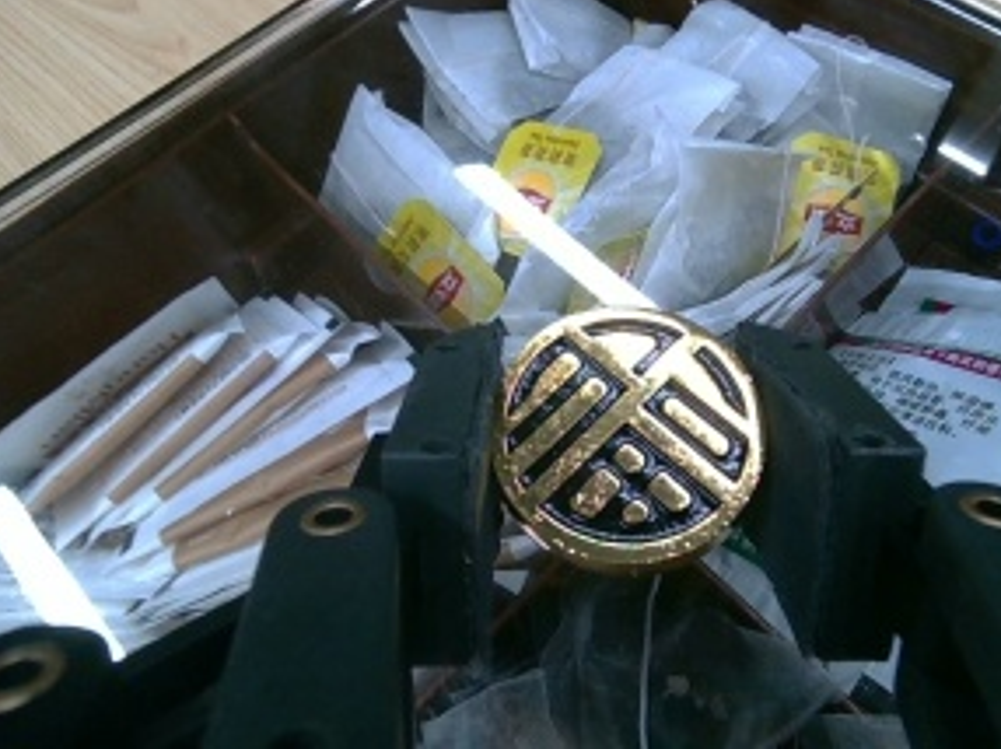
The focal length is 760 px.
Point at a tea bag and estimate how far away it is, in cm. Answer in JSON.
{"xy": [726, 40], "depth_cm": 18.4}
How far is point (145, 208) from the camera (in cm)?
16.8
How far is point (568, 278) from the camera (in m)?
0.15
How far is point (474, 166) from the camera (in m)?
0.18
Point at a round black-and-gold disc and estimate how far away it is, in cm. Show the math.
Position in the image: (628, 439)
Edges: (628, 309), (628, 568)
Apparent size = 568 - 309 = 259 px
True size: about 3.1 cm
Distance = focal length * true size / apparent size = 760 * 3.1 / 259 = 9.1 cm
